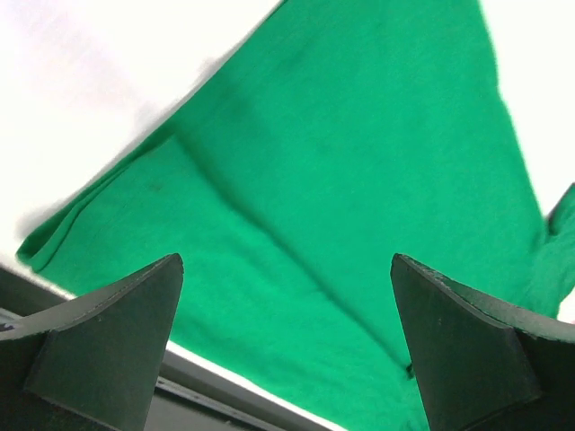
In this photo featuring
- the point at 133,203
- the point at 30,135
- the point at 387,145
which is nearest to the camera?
the point at 30,135

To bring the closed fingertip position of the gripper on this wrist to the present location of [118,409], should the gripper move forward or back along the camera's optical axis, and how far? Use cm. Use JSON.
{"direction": "back", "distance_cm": 5.5}

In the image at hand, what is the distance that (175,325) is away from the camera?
25.1 centimetres

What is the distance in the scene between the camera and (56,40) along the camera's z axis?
158 millimetres

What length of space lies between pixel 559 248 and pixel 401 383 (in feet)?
0.810

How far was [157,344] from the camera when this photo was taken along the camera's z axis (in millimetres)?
122

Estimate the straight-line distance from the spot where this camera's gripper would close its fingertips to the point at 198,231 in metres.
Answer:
0.097

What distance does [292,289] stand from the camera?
28.0 centimetres

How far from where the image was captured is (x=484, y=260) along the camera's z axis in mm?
364

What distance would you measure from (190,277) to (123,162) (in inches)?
3.44

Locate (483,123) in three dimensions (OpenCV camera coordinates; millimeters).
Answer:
(158, -82, 284)

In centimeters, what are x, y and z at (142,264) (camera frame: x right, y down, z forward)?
(-9.2, 2.6, 22.0)

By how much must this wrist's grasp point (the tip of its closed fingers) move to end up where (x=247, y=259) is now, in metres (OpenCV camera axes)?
(-0.028, 0.008, 0.102)

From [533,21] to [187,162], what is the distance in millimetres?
271

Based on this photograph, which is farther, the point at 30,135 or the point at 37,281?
the point at 37,281

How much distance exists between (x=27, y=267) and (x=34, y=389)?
166mm

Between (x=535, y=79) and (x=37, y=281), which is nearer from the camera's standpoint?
(x=37, y=281)

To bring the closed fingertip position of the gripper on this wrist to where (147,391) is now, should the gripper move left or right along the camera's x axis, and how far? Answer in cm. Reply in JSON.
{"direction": "left", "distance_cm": 4.4}

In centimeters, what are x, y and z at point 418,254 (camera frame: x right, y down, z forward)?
(11.7, 2.8, 32.1)

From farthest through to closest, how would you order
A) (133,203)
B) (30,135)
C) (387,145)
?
(387,145) → (133,203) → (30,135)

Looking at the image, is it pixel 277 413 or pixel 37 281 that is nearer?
pixel 37 281

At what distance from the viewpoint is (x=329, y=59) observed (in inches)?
8.40

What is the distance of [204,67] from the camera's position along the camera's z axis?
0.186 meters

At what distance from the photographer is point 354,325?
325mm

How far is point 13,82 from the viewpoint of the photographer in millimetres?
158

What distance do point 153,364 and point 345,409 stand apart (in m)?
0.333

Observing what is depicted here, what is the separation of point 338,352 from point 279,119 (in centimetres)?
22.6
